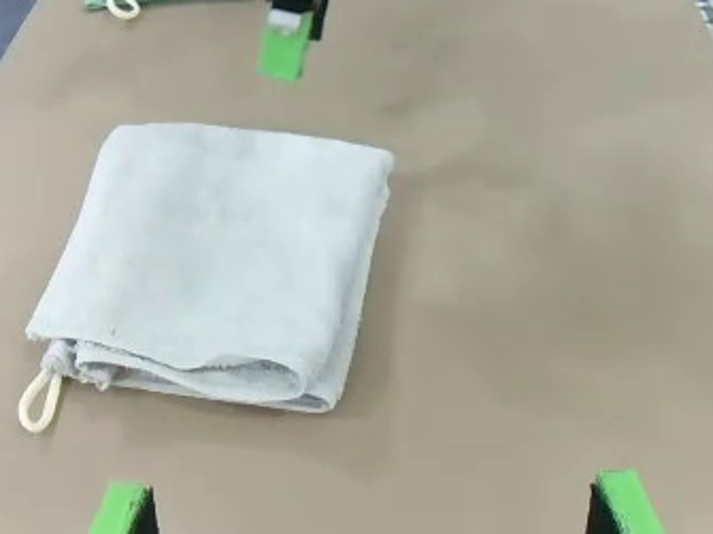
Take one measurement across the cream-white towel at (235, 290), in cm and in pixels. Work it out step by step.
True size ≈ 17.4 cm
Edges: (55, 271), (362, 304)
Size in the image = sqrt((362 - 55)^2 + (304 - 271)^2) = 309 px
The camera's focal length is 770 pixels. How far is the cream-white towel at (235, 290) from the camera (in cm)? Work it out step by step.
Distance = focal length * true size / size in the image = 770 * 17.4 / 309 = 43.4 cm
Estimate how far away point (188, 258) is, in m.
0.422
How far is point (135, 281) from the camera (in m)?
0.410
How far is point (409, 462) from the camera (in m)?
0.367
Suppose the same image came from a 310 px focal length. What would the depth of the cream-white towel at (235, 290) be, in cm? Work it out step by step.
Distance = focal length * true size / size in the image = 310 * 17.4 / 309 = 17.5 cm
